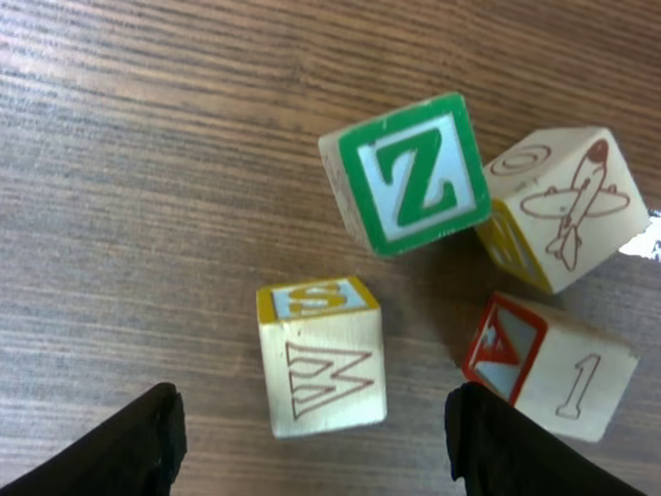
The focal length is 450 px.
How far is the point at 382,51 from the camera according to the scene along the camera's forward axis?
0.407 feet

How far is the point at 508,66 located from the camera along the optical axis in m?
0.130

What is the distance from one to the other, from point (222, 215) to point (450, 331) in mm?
80

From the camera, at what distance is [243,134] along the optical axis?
0.404 ft

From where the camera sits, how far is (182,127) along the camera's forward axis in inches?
4.74

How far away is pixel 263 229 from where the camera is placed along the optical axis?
0.129 meters

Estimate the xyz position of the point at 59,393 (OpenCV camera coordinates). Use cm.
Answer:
(-8.0, 4.3, 13.0)

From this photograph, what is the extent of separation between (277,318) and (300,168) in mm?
45

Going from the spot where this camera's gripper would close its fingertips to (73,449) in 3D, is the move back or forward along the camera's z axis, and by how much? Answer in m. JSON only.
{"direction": "back", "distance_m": 0.031}

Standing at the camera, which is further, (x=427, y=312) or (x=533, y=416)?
(x=427, y=312)

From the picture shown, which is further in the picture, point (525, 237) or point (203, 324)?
point (203, 324)

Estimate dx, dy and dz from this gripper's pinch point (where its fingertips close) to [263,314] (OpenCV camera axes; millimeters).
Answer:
(-14, -18, 15)

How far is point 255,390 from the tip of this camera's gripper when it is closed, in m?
0.050

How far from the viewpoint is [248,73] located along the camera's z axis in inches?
4.73

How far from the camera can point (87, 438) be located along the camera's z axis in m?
0.068

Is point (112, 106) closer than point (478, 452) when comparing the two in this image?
No

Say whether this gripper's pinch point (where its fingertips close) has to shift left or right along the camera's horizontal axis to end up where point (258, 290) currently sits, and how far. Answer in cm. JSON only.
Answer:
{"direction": "left", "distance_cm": 1.9}

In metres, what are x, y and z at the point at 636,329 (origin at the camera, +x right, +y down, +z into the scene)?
(0.106, 0.028, 0.155)

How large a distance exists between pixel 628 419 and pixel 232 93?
0.176 metres

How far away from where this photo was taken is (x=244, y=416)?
0.461ft

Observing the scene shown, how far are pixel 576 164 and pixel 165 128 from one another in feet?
0.341

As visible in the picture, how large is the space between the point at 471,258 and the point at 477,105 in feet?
0.150

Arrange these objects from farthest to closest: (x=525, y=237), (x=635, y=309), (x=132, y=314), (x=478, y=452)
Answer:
(x=635, y=309)
(x=132, y=314)
(x=525, y=237)
(x=478, y=452)

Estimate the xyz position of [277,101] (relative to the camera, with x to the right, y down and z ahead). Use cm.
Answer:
(-1.5, -4.0, 12.3)

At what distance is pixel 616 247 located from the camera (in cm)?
11.2

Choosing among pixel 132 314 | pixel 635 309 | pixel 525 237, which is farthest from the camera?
pixel 635 309
